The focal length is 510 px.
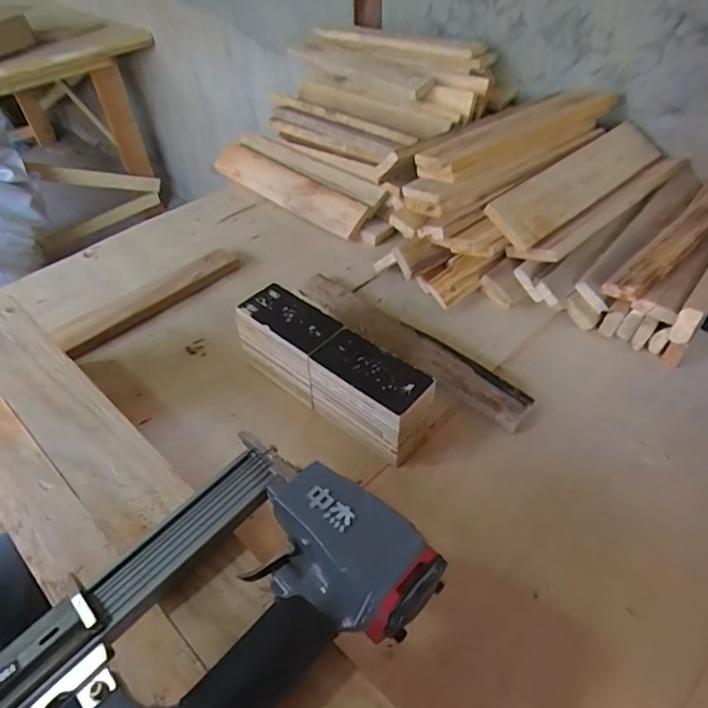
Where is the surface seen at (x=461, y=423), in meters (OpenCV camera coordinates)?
(0.119, 0.077, 0.564)

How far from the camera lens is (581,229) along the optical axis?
68.8cm

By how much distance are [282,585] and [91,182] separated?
193.7cm

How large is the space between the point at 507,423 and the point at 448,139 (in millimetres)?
435

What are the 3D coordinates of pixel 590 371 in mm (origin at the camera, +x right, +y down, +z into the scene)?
(282, 21, 605)

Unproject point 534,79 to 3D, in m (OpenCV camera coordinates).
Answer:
(0.323, -0.490, 0.903)

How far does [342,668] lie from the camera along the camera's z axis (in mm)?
293

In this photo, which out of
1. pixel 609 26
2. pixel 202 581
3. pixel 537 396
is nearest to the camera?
pixel 202 581

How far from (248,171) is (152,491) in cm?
75.7

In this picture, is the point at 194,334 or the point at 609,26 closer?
the point at 194,334

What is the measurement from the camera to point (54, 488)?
0.488 m

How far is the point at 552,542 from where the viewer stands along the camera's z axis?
461 mm

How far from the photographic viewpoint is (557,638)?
0.409 meters

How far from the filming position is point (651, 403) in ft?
1.868

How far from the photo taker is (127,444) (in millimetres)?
397

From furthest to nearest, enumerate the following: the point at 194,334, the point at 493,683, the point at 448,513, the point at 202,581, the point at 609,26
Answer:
the point at 609,26
the point at 194,334
the point at 448,513
the point at 493,683
the point at 202,581

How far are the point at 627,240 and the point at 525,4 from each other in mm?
467

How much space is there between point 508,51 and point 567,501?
0.824 meters

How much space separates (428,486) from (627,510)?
191 millimetres

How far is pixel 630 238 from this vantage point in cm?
69.2

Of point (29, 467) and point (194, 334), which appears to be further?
point (194, 334)

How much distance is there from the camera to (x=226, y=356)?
61.5 cm

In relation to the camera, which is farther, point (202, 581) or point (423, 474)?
point (423, 474)
